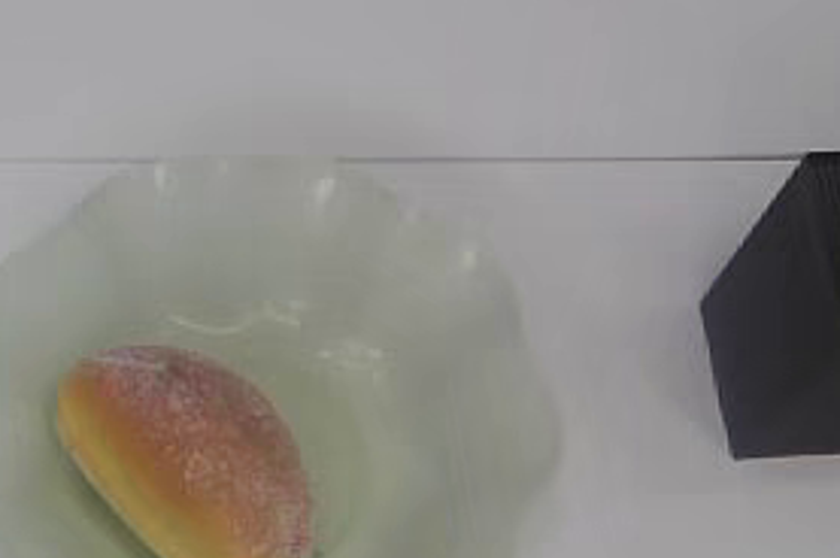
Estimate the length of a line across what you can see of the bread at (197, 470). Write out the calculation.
Actual span ~ 6.6 cm
Opposite edges: (135, 532), (266, 402)
Apparent span = sqrt((266 - 135)**2 + (532 - 402)**2) = 185 px
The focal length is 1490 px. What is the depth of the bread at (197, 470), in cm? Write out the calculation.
Distance = focal length * actual span / apparent span = 1490 * 6.6 / 185 = 53.2 cm
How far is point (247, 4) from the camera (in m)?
0.669
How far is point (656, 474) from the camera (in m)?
0.589
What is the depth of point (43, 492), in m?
0.542
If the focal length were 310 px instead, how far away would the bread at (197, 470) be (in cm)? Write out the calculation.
Distance = focal length * actual span / apparent span = 310 * 6.6 / 185 = 11.1 cm
